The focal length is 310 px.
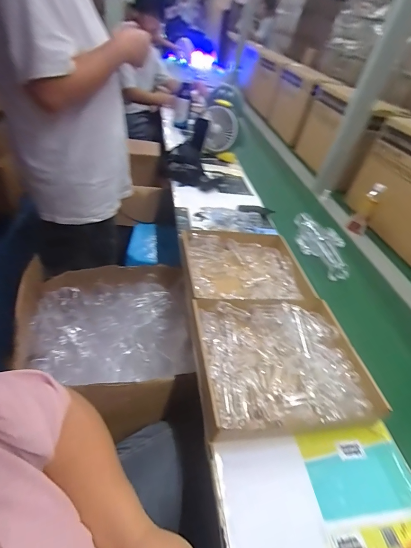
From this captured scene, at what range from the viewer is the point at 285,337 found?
64.0 cm

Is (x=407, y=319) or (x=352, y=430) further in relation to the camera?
(x=407, y=319)

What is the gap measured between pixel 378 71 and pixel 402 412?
113.2cm

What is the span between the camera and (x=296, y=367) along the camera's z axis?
608mm

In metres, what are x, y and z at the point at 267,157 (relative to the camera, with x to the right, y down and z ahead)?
(0.270, -0.509, 1.357)

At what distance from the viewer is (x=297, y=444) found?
0.52 meters

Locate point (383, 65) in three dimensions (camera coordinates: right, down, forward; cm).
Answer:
(62.4, -73.3, 108.8)

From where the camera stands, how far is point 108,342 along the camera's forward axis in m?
0.82

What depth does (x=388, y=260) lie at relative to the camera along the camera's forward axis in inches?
40.51

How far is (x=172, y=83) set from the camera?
208.8 cm

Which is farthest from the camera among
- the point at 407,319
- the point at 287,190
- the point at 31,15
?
the point at 287,190

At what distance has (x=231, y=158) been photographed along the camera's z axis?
1.39 metres

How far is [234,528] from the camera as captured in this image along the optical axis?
1.386 ft

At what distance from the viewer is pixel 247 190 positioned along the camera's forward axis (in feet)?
4.14

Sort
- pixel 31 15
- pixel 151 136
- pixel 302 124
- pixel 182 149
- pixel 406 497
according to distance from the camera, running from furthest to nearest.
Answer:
1. pixel 151 136
2. pixel 302 124
3. pixel 182 149
4. pixel 31 15
5. pixel 406 497

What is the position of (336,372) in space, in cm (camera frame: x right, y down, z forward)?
(25.3, 18.9, 59.7)

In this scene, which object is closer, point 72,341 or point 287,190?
point 72,341

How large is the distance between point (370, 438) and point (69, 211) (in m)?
0.94

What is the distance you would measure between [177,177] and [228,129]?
1.183ft

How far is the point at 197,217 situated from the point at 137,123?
4.490 feet

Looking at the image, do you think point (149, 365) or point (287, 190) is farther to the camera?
point (287, 190)

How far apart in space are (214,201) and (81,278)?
56.0cm

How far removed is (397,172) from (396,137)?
136 millimetres
